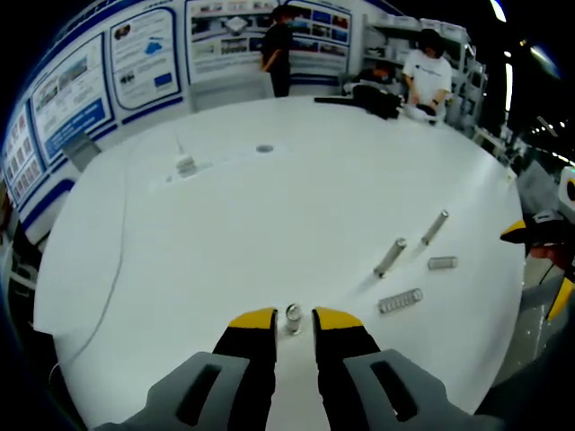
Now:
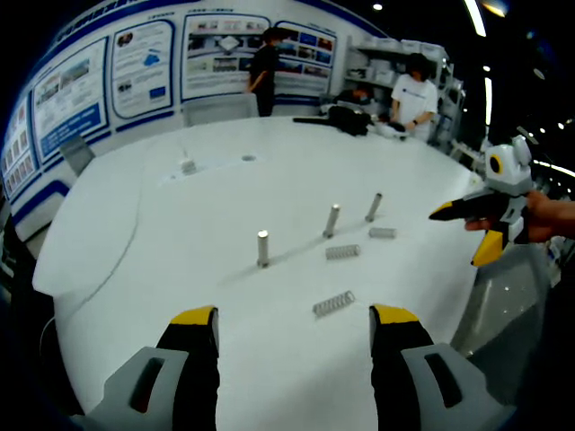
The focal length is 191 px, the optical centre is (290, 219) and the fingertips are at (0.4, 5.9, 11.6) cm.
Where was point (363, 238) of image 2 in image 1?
[421, 272]
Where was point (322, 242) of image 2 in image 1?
[371, 286]
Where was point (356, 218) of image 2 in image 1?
[410, 243]
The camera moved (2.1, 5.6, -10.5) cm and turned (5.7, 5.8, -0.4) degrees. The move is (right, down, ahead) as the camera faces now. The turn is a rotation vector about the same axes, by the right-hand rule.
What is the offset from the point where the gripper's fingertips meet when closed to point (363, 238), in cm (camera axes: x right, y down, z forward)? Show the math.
In image 1: (421, 272)
Lens distortion: too large to triangulate
Depth ≈ 30.7 cm
Right of the camera ≈ 12.3 cm
Down from the camera ≈ 3.2 cm
Offset = (right, down, depth) - fingertips = (12.3, 3.2, 30.7) - (0.4, 5.9, 11.6) = (11.9, -2.7, 19.1) cm
Would closing now pinch that exact spot? no
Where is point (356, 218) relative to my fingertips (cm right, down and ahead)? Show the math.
In image 1: (410, 243)
Lens distortion: significant, but it mostly cancels in the depth
Corrected for the turn = (410, 243) rotated by (-5.7, -5.8, 0.4) degrees = (386, 261)
Shift in y = 261 - 218 = 43 px
Pixels from centre = 261 - 219 = 42 px
Depth = (focal length * move down - pixels from centre * move ahead) / shift = (191 * 5.6 - 42 * (-10.5)) / 43 = (1069.6 - (-441)) / 43 = 1510.6 / 43 = 35.1 cm
Right of the camera ≈ 12.5 cm
Down from the camera ≈ -0.2 cm
Offset = (right, down, depth) - fingertips = (12.5, -0.2, 35.1) - (0.4, 5.9, 11.6) = (12.1, -6.1, 23.5) cm
Would closing now pinch that exact spot? no
